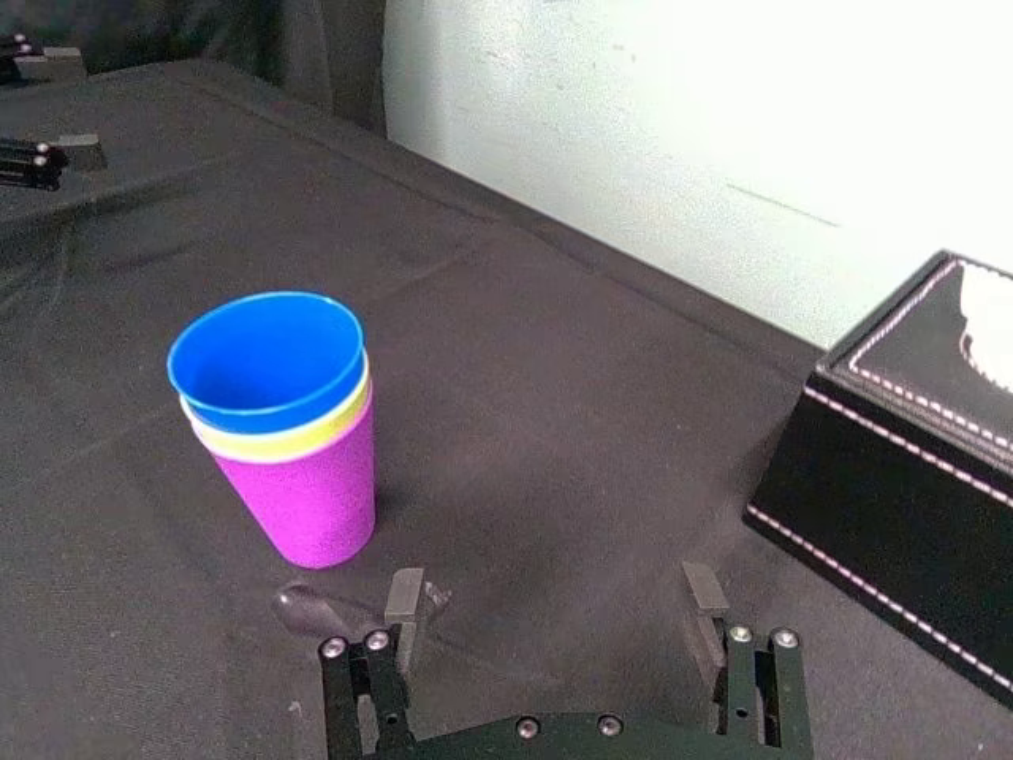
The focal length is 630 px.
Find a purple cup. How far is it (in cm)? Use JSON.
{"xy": [311, 502], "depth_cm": 22.3}
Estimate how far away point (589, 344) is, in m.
0.379
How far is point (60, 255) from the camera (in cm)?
43.9
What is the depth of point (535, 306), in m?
0.407
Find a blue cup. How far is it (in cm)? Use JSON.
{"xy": [269, 360], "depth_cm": 23.7}
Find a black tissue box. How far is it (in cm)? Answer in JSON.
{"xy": [884, 490], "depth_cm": 22.5}
